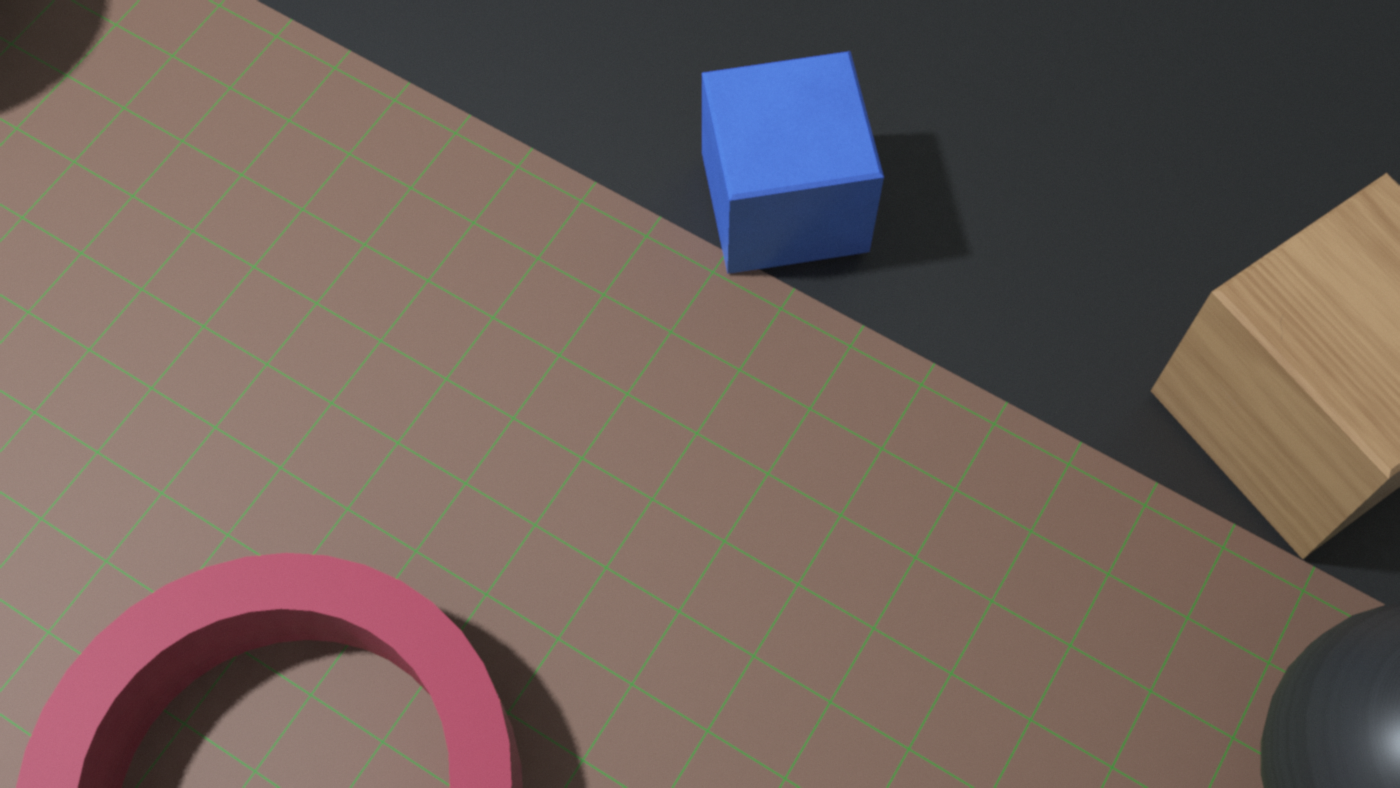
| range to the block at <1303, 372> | 328 mm |
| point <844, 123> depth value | 373 mm |
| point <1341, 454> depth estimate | 329 mm |
